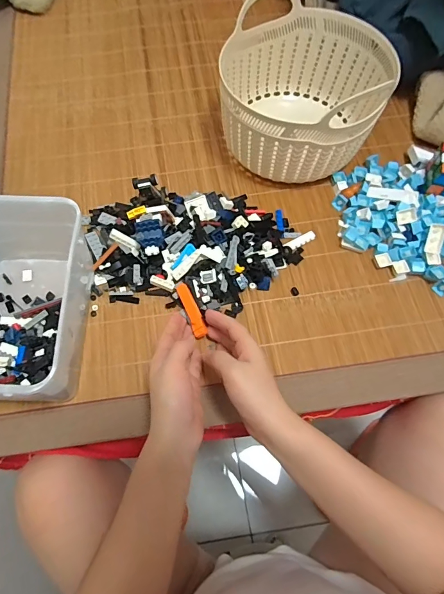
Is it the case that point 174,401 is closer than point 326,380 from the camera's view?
Yes

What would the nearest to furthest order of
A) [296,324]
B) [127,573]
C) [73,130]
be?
[127,573], [296,324], [73,130]

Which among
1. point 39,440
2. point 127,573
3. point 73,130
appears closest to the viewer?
point 127,573

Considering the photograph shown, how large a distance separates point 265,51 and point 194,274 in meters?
0.376

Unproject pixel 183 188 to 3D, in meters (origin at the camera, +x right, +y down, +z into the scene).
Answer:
(-0.060, -0.163, 0.572)

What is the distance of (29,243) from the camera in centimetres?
48.5

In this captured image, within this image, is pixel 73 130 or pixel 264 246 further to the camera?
pixel 73 130

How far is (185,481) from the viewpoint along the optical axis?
1.140ft

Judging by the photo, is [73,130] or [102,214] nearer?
[102,214]

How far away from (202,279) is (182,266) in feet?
0.105

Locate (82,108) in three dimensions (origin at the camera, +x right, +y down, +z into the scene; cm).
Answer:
(-23.8, -31.8, 63.4)

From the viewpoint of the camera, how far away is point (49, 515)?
38.6 cm

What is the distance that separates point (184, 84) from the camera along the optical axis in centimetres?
67.2

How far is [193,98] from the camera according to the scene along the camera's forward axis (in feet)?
2.162

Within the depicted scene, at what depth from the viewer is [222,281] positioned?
1.620 feet

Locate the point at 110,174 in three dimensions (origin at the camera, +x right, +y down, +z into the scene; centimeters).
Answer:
(-17.6, -19.0, 58.2)

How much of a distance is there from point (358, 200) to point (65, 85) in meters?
0.530

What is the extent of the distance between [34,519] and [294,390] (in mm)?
322

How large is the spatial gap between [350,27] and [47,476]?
708 mm

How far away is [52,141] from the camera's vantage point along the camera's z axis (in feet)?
1.972

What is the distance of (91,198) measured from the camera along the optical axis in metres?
0.562

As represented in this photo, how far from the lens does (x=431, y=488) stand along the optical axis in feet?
1.560

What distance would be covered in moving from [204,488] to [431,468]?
497mm
